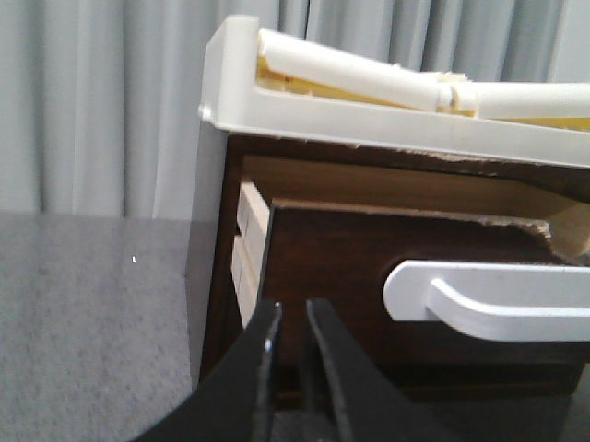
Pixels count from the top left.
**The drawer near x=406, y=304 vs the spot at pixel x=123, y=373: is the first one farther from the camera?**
no

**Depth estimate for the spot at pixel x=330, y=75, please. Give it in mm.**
roughly 301 mm

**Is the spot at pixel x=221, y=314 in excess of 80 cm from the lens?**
no

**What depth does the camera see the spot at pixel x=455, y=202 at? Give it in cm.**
roughly 45.5 cm

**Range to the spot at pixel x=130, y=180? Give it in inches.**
roughly 32.1 in

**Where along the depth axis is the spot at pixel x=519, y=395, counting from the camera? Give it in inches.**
roughly 15.9 in

